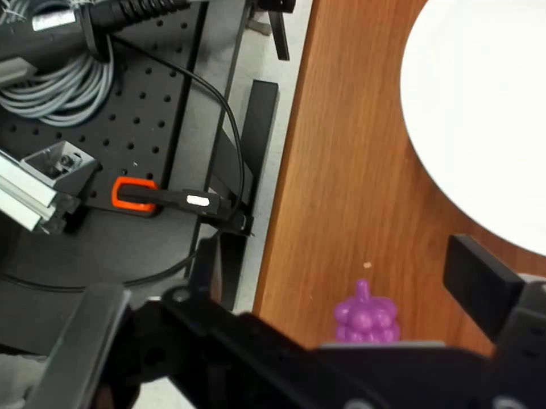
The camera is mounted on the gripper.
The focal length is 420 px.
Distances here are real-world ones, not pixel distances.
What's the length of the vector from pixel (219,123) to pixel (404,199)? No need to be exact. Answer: approximately 18 centimetres
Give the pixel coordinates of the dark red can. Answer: can't see any dark red can
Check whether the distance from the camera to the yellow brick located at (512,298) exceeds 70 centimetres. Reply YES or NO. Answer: can't see any yellow brick
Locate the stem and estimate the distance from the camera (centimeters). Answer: (363,288), 28 centimetres
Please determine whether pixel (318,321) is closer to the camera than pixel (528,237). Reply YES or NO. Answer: NO
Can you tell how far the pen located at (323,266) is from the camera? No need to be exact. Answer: no pen in view
